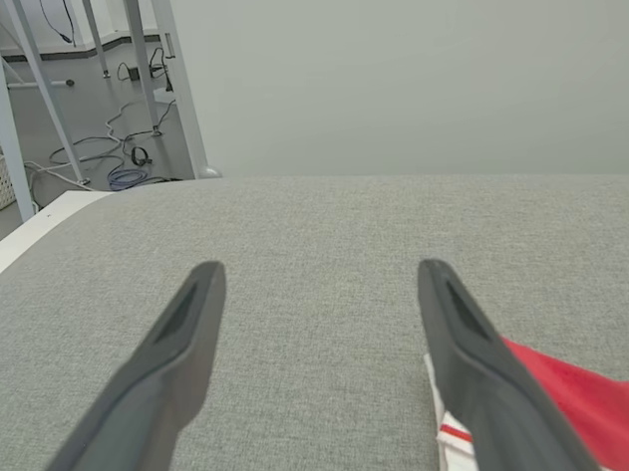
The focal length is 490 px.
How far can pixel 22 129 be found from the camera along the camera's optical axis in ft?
6.267

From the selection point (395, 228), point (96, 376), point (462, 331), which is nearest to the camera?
point (462, 331)

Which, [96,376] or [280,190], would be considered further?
[280,190]

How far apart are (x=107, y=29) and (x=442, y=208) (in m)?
2.826

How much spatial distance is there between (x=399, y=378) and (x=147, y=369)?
0.202m

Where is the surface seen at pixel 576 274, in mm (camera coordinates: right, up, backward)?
(166, -24, -310)

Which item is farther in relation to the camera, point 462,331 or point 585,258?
point 585,258

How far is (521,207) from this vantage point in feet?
1.274

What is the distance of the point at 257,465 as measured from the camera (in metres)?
0.226

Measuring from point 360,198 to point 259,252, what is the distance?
11.4 centimetres

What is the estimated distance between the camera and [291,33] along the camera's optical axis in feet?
2.136

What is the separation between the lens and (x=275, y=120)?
73.3cm

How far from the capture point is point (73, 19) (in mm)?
2457

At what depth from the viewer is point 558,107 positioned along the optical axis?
0.619m

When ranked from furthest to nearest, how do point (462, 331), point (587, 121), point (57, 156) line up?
point (57, 156), point (587, 121), point (462, 331)

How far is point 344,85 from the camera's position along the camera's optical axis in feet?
2.207

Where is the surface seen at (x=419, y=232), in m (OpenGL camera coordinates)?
(0.079, 0.003, -0.367)

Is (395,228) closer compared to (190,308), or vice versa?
(190,308)

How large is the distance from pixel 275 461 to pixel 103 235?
11.39 inches

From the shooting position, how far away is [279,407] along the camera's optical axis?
9.84 inches

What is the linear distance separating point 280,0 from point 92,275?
44.3 cm

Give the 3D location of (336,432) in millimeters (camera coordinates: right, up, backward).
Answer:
(11, -96, -235)

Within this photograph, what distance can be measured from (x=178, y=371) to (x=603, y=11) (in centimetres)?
64.9
